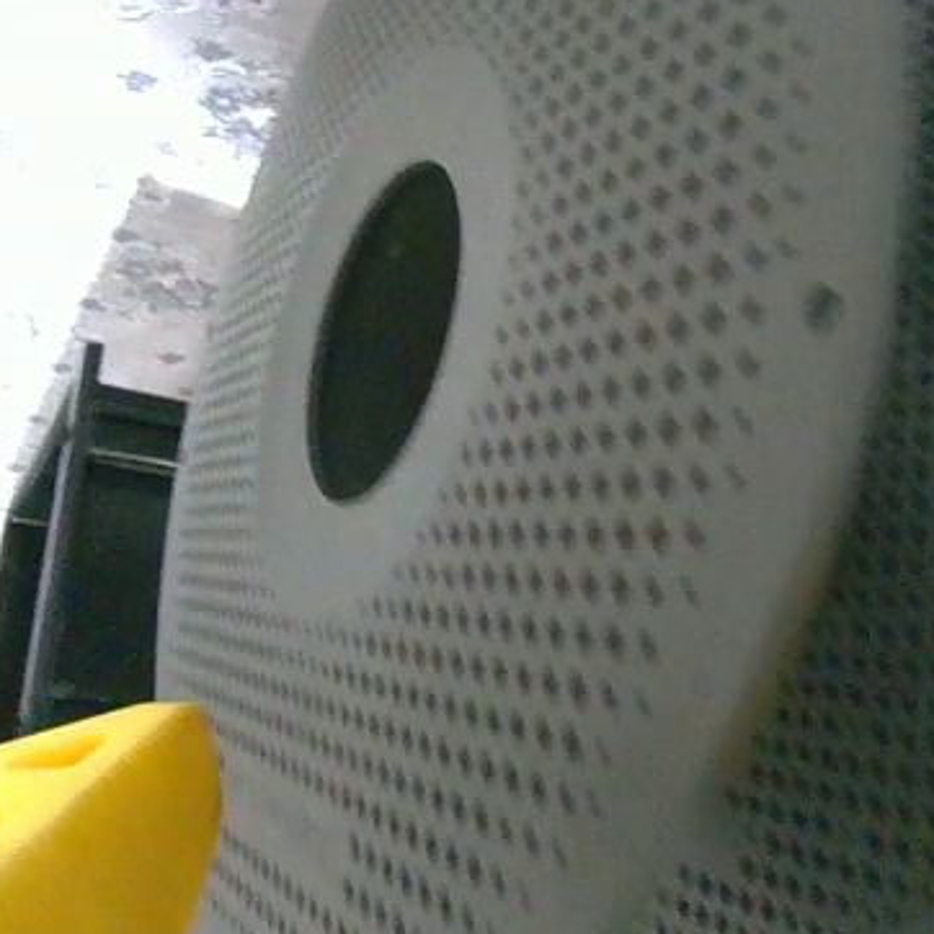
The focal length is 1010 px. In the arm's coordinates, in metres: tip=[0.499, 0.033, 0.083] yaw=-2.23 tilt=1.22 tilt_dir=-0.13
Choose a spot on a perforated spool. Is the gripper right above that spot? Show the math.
Perforated spool: pixel (617, 390)
Going straight down, the gripper lands at: (605, 746)
Error right in the image: about 0.010 m
Error up in the image: about 0.031 m
Image right, in the arm's axes = (cos(yaw), sin(yaw)) = (cos(-2.23), sin(-2.23)) = (-0.612, -0.790)
Image up, in the arm's axes = (-sin(yaw), cos(yaw)) = (0.790, -0.612)
Move = error right * image right + error up * image up = 0.010 * (-0.612, -0.790) + 0.031 * (0.790, -0.612) = (0.018, -0.027) m
New position = tip + move = (0.499, 0.033) + (0.018, -0.027) = (0.517, 0.006) m
Length of the move = sqrt(0.018^2 + (-0.027)^2) = 0.032 m
Lined up (within 0.02 m)? 0.032 >= 0.02, so no
